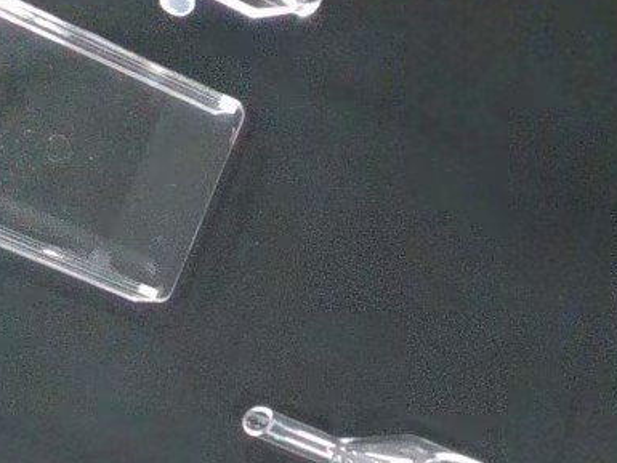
Operator: From the camera, how far is the point at (313, 361)?
Options: 0.889m | 0.589m | 0.390m
Robot: 0.390m
Operator: How far does the camera sit from the point at (169, 44)?
Options: 0.134m | 0.075m | 0.238m | 0.423m
Robot: 0.423m
Operator: What's the camera's distance to the point at (193, 434)?
Options: 0.191m | 0.100m | 0.697m | 0.364m
Robot: 0.364m
Operator: Find the distance between the point at (542, 225) and the point at (193, 434).
Options: 1.944m | 0.189m | 0.410m | 0.893m
Robot: 0.189m
